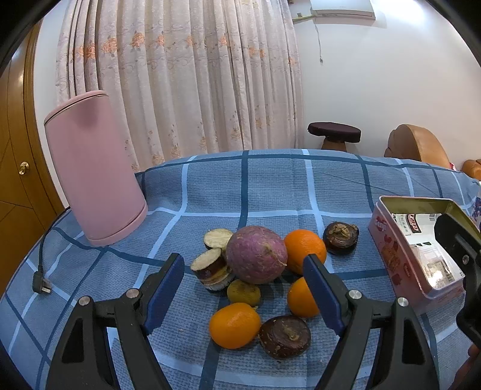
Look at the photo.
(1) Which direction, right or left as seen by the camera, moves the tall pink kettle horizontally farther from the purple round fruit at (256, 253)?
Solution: left
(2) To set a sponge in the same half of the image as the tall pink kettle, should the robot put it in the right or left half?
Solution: left
